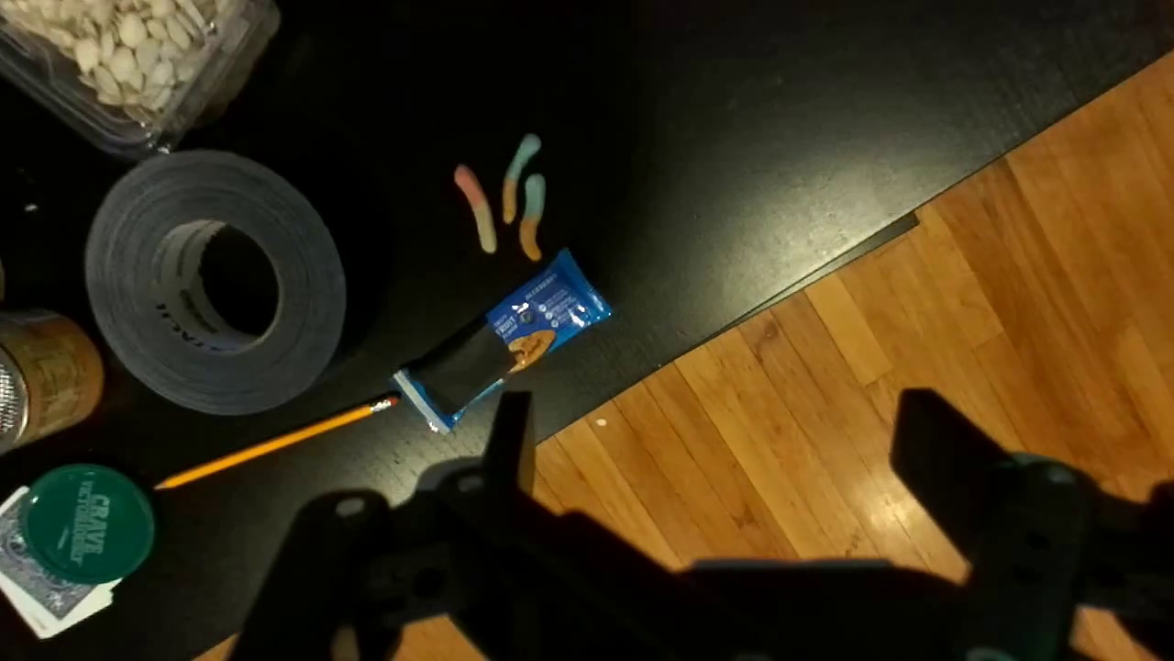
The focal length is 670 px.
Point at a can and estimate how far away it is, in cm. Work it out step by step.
Pixel: (55, 376)
Opposite edges: (52, 311), (52, 433)
Apparent span = 433 - 311 = 122 px
Actual span ≈ 7.9 cm
Depth = focal length · actual span / apparent span = 670 · 7.9 / 122 = 43.4 cm
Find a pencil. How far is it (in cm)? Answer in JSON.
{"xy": [276, 443], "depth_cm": 45.7}
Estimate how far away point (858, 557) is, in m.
1.25
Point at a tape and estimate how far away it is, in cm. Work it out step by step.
Pixel: (307, 294)
Opposite edges: (93, 221), (338, 344)
Apparent span = √((338 - 93)² + (344 - 221)²) = 274 px
Actual span ≈ 15.6 cm
Depth = focal length · actual span / apparent span = 670 · 15.6 / 274 = 38.1 cm
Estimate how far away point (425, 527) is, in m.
0.11
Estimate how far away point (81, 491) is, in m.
0.46
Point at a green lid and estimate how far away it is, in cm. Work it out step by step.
Pixel: (87, 523)
Opposite edges: (22, 536), (153, 512)
Apparent span = √((153 - 22)² + (536 - 512)²) = 133 px
Actual span ≈ 8.7 cm
Depth = focal length · actual span / apparent span = 670 · 8.7 / 133 = 43.8 cm
